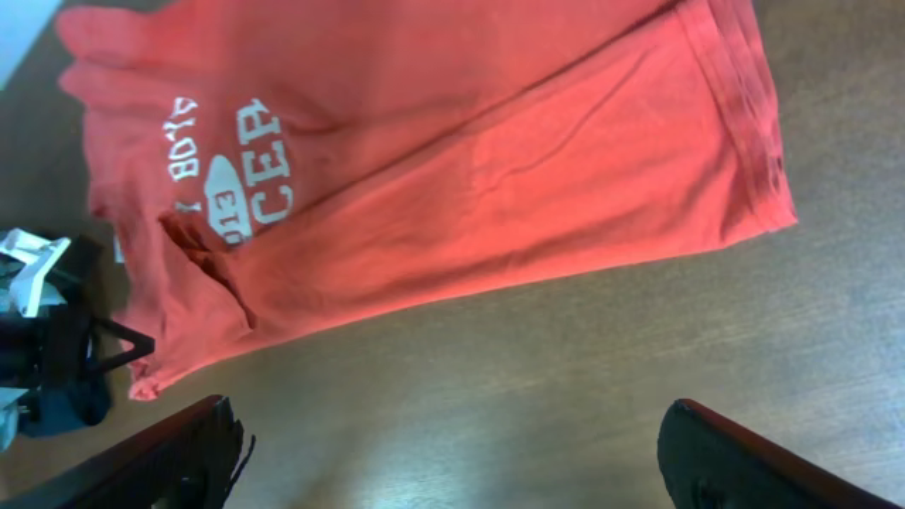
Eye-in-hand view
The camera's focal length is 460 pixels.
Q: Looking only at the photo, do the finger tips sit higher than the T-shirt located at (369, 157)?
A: No
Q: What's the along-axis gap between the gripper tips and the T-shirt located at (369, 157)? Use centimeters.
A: Around 29.7 cm
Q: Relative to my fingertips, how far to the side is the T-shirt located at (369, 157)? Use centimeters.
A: Left 6.6 cm
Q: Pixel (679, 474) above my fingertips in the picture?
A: No
